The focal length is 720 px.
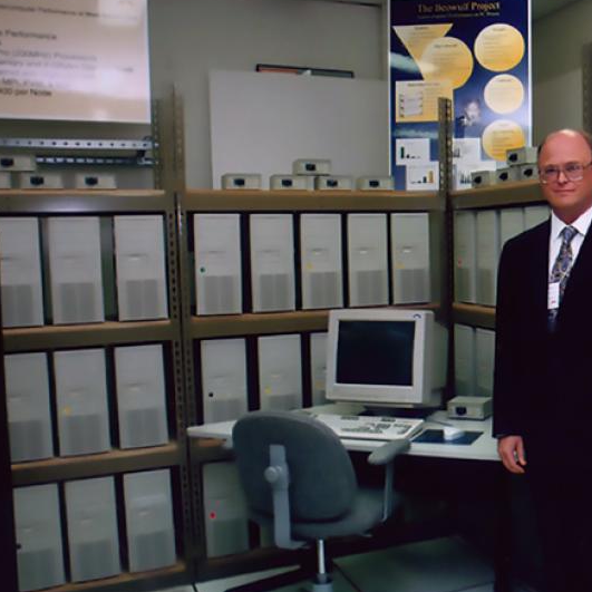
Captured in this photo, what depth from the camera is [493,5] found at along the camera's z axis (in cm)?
419

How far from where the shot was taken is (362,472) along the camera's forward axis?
2.61 metres

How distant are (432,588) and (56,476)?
4.80 feet

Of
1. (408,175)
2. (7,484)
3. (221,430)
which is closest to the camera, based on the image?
(7,484)

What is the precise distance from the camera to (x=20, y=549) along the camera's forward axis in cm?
263

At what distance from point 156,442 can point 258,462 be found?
2.39 ft

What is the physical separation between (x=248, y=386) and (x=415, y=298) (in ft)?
2.62

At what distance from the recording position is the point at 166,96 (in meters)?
2.75

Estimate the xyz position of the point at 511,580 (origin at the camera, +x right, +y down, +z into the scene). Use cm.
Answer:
(81, 107, 269)

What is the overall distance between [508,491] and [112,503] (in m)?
1.49

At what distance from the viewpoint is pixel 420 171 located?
14.1 ft

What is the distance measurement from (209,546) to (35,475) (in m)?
0.72

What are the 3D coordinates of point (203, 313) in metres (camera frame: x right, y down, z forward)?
(-0.35, 0.07, 2.78)

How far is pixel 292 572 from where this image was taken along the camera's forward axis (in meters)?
2.75

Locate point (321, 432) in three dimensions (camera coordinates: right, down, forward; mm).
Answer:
(73, 388, 2058)

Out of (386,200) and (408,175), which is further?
(408,175)

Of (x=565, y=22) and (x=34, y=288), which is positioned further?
(x=565, y=22)

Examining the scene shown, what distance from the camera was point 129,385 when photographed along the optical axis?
2.72m

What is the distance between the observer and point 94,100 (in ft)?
12.5

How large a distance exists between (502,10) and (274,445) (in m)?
3.20

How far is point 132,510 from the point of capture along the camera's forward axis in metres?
2.75

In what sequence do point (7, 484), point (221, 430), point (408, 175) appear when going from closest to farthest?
point (7, 484) → point (221, 430) → point (408, 175)

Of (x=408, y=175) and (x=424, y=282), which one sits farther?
(x=408, y=175)
